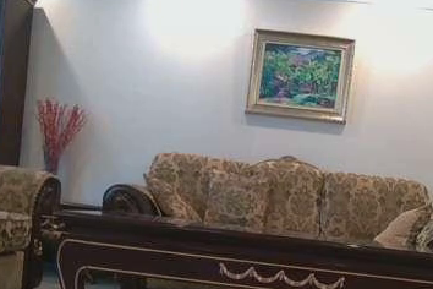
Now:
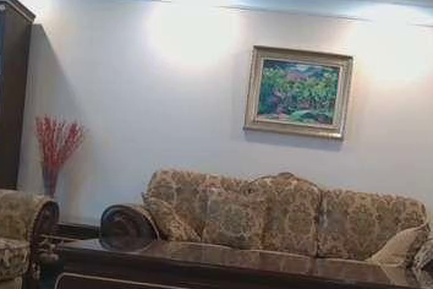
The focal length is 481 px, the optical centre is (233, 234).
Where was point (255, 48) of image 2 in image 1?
[256, 31]
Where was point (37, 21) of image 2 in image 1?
[38, 5]
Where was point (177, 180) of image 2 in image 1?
[179, 163]
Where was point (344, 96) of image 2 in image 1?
[346, 79]
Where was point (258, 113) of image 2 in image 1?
[260, 96]
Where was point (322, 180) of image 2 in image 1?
[324, 163]
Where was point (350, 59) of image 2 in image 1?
[352, 42]
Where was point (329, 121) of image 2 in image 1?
[331, 105]
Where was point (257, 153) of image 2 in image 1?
[259, 137]
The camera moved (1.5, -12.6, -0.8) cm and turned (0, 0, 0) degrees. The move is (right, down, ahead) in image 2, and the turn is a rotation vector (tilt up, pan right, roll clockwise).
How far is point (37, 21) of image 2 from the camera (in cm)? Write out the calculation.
Same point in image 1: (38, 5)
Lens distortion: small
Without the rotation = (38, 5) rotated by (0, 0, 0) degrees = (38, 5)
Parallax in y = 5 - 21 = -16 px
Pixels from centre = 5 - 234 = -229 px
Depth = (focal length * move down - pixels from centre * move ahead) / parallax = (481 * (-12.6) - (-229) * (-0.8)) / (-16) = (-6060.6 - 183.2) / (-16) = -6243.8 / (-16) = 390.2 cm
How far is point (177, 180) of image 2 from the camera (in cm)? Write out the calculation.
Same point in image 1: (179, 163)
Lens distortion: small
Without the rotation = (179, 163) rotated by (0, 0, 0) degrees = (179, 163)
Parallax in y = 163 - 180 = -17 px
Pixels from centre = 163 - 234 = -71 px
Depth = (focal length * move down - pixels from centre * move ahead) / parallax = (481 * (-12.6) - (-71) * (-0.8)) / (-17) = (-6060.6 - 56.8) / (-17) = -6117.4 / (-17) = 359.8 cm
